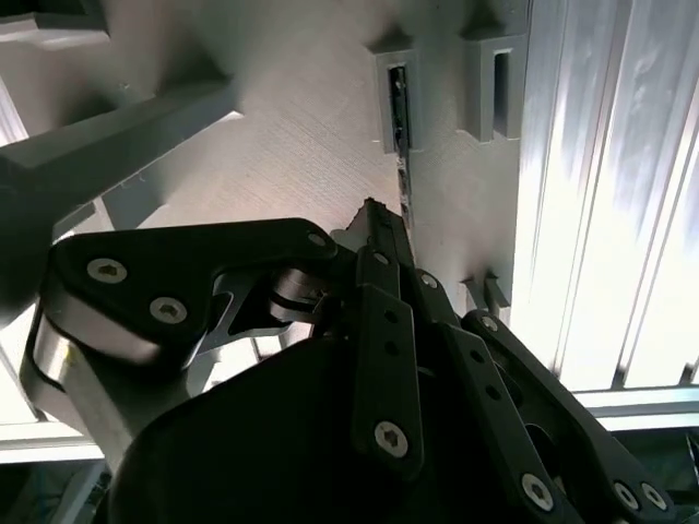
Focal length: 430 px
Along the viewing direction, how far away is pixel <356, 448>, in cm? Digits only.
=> 6.2
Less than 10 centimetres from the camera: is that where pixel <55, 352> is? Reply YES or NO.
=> YES.
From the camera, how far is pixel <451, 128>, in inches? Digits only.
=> 7.1
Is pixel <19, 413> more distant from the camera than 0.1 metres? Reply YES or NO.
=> YES.
